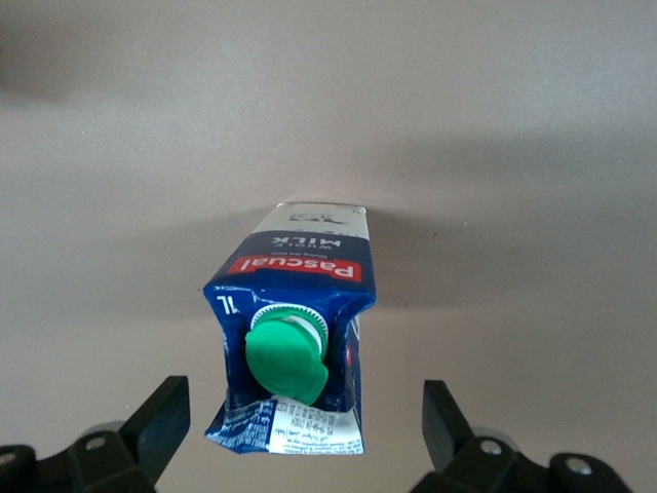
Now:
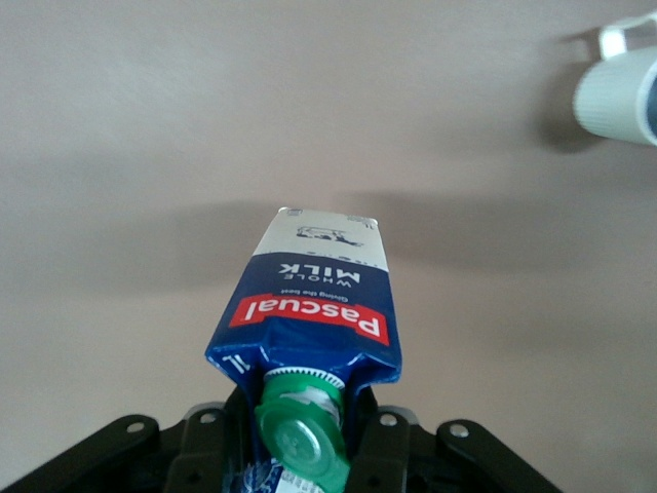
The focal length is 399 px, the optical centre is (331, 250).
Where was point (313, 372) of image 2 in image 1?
moved
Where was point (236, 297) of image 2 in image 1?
moved
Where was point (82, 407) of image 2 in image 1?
out of view
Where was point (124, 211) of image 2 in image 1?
hidden
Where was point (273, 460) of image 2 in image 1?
moved
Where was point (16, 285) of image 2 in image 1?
[197, 387]
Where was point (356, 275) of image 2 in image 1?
moved
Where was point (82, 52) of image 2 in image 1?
[338, 117]
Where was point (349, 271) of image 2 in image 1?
moved
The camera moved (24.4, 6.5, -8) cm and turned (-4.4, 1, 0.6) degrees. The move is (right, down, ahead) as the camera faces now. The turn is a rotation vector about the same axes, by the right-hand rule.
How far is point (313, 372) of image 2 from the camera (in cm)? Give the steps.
Match in image 1: it moved, so can't triangulate
Estimated depth ≈ 12.4 cm
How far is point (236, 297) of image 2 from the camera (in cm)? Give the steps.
Match in image 1: it moved, so can't triangulate
Estimated depth ≈ 14.8 cm
